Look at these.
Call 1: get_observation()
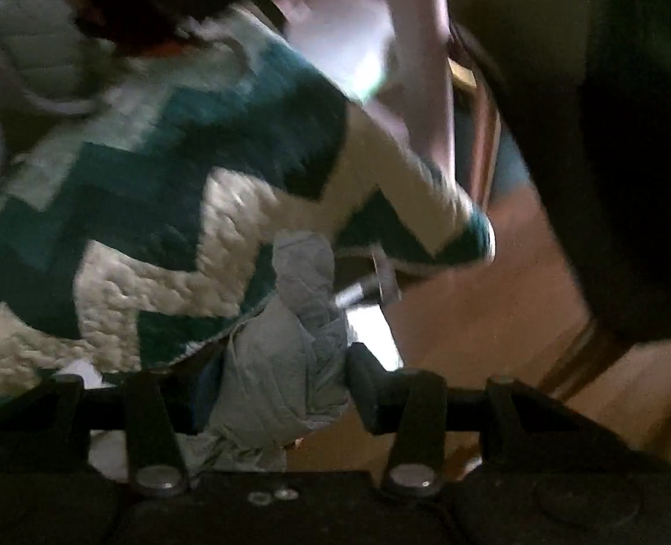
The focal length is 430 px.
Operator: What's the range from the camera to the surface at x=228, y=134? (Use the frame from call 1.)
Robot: Maybe 41.5 cm.
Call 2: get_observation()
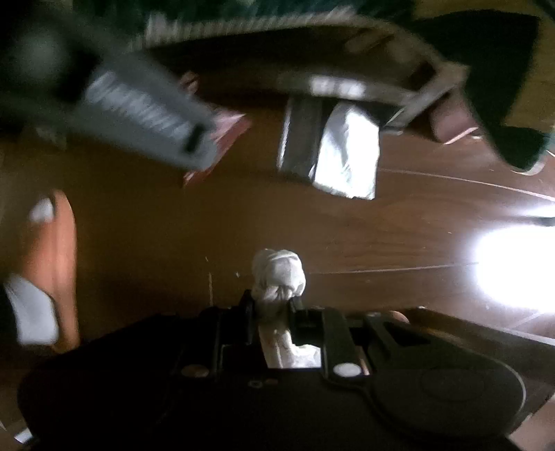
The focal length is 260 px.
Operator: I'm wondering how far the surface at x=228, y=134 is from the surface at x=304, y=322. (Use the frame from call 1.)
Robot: Estimated: 33.8 cm.
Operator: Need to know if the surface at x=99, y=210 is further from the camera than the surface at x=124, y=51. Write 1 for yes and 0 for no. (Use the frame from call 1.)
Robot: 0
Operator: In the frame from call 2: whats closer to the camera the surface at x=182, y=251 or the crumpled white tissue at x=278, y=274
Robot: the crumpled white tissue at x=278, y=274
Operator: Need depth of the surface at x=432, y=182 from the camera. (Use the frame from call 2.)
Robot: The camera is 35.7 cm from the surface at x=432, y=182.
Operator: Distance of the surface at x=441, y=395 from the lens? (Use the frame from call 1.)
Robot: The depth is 8.7 cm.
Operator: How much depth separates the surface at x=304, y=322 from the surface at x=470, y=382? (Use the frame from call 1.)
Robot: The surface at x=470, y=382 is 47.5 cm farther back.
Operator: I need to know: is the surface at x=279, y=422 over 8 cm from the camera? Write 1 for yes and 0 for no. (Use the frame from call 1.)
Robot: 1
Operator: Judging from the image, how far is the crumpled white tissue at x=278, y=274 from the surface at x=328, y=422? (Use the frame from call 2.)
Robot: It comes to 8.7 cm.
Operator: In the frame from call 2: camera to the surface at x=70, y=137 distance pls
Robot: Looks like 32.0 cm.
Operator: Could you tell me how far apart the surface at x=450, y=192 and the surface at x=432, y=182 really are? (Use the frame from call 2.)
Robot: I get 4.4 cm.
